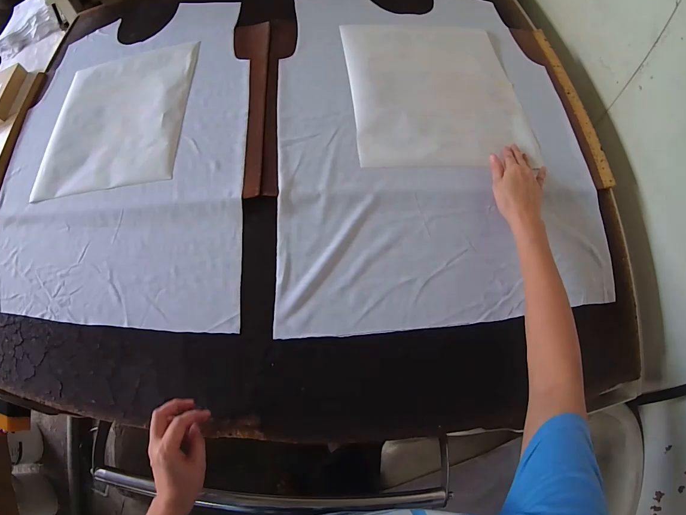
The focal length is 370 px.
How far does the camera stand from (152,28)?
650 mm

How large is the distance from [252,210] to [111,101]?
1.282 ft

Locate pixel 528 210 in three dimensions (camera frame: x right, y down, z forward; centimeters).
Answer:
(25.7, -6.0, 45.5)

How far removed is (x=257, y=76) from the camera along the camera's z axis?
1.929 feet

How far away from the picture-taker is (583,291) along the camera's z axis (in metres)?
0.491

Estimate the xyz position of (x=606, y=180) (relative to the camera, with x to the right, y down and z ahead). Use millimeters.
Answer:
(500, -130, 545)

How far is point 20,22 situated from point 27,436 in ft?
6.576

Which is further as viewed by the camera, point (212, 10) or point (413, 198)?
point (212, 10)

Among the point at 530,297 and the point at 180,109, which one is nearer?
the point at 530,297

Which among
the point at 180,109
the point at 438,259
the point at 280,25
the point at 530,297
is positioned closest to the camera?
the point at 530,297

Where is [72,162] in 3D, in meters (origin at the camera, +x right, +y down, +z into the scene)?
(-0.484, -0.173, 0.518)

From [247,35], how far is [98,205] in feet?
1.451

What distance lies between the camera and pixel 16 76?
870 millimetres

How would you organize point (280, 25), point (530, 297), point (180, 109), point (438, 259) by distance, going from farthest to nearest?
point (280, 25)
point (180, 109)
point (438, 259)
point (530, 297)

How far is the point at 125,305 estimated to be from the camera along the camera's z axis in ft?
1.515

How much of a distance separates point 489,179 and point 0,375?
888 mm

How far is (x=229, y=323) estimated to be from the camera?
1.528 ft

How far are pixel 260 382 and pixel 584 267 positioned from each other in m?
0.519

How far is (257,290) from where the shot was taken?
18.88 inches

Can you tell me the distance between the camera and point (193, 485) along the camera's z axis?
34.0cm

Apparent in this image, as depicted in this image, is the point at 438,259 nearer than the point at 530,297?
No

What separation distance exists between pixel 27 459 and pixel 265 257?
1794 millimetres

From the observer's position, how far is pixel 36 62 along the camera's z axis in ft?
3.058
